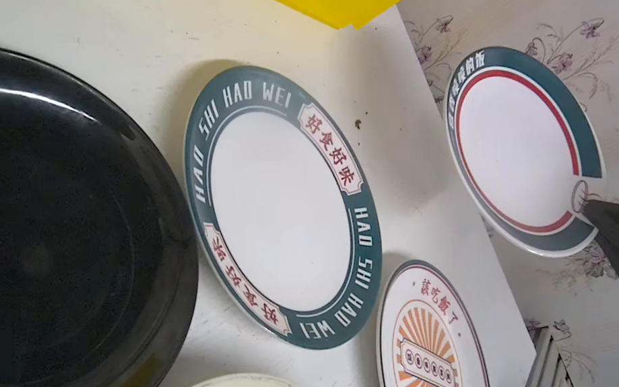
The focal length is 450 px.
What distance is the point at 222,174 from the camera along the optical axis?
27.6 centimetres

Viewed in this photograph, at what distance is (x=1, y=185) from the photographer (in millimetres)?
177

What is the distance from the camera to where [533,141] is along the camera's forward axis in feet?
1.40

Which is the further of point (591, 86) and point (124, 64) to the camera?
point (591, 86)

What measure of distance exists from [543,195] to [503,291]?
217 mm

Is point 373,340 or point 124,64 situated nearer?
point 124,64

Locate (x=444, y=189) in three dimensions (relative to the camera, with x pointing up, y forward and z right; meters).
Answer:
(0.003, 0.543, 0.158)

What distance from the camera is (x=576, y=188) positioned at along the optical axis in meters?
0.42

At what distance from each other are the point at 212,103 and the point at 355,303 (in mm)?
159

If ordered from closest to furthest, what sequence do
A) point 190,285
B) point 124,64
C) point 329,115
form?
1. point 190,285
2. point 124,64
3. point 329,115

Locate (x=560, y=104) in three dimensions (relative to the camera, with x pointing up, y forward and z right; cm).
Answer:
(7.6, 44.1, 23.3)

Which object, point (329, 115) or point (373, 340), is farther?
point (329, 115)

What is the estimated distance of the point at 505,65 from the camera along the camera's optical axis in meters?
0.42

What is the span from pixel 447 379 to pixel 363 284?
0.14 metres

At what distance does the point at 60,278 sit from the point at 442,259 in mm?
384

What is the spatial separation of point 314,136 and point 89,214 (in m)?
0.19

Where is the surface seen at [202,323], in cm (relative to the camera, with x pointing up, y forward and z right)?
(-6.5, 23.5, -5.7)

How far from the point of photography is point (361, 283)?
33.5 centimetres

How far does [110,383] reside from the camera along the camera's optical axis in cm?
17.4

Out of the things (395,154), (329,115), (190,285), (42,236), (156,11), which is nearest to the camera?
(42,236)

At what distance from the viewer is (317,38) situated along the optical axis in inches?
16.95

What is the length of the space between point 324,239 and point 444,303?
16.5 cm

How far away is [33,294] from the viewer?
17.3 centimetres
